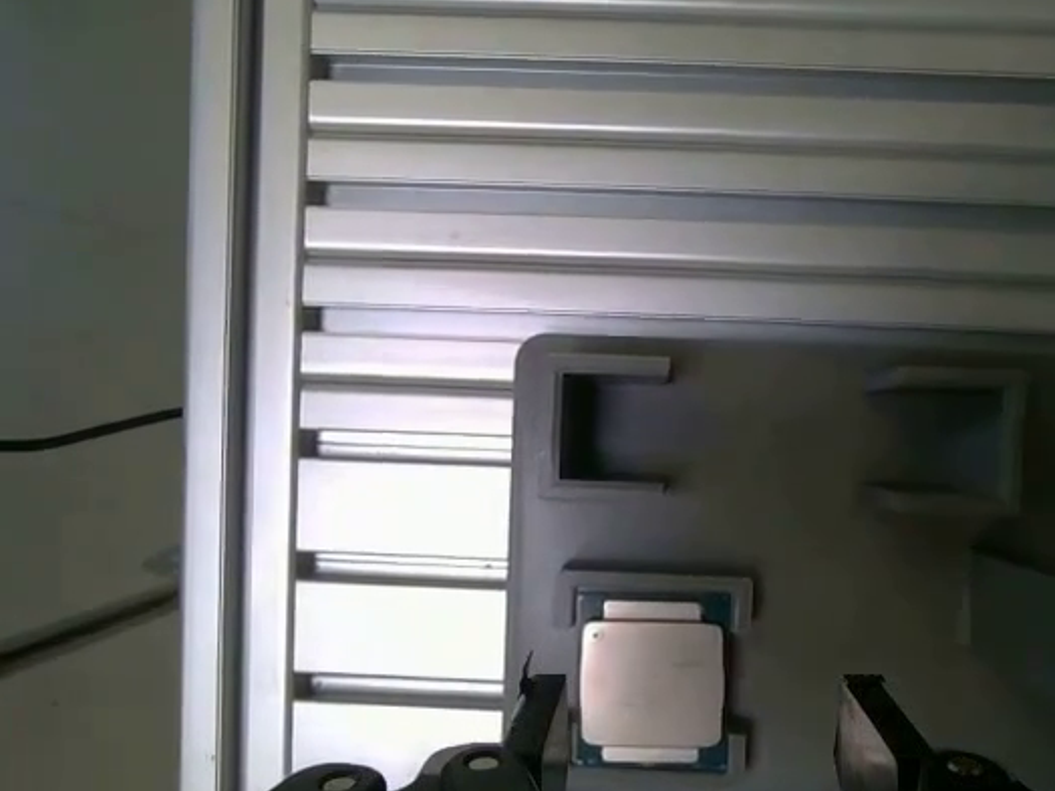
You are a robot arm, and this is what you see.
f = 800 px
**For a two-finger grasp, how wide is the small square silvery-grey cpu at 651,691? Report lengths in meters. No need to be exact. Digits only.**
0.04

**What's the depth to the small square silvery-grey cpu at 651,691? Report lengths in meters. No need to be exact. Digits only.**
0.23

